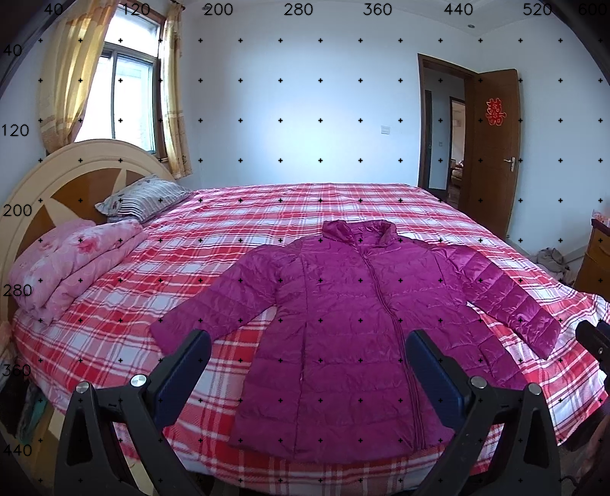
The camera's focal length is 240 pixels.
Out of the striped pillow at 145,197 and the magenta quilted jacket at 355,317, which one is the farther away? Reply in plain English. Comparing how far the striped pillow at 145,197 and the magenta quilted jacket at 355,317 are from the camera, the farther is the striped pillow.
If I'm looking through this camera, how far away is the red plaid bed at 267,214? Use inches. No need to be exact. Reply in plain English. The distance between the lens and the red plaid bed at 267,214 is 35 in.
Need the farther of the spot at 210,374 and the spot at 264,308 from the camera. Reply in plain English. Comparing the spot at 264,308 and the spot at 210,374, the more distant object is the spot at 264,308.
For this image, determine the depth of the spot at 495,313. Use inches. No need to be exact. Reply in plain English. The z-distance from the camera to the spot at 495,313 is 13 in.
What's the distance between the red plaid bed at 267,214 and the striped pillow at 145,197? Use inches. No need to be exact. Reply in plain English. The red plaid bed at 267,214 and the striped pillow at 145,197 are 29 in apart.
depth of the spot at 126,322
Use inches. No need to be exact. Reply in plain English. The distance from the camera to the spot at 126,322 comes out to 15 in.
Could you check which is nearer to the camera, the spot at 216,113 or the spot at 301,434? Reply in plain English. Comparing how far the spot at 216,113 and the spot at 301,434 are from the camera, the nearer is the spot at 301,434.
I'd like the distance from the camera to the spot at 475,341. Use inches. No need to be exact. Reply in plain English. The camera depth at the spot at 475,341 is 11 in.
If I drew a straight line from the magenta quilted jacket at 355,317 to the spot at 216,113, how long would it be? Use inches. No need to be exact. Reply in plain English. Going straight from the magenta quilted jacket at 355,317 to the spot at 216,113 covers 89 in.
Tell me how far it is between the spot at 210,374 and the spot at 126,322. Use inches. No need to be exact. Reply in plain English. Straight-line distance, the spot at 210,374 to the spot at 126,322: 10 in.
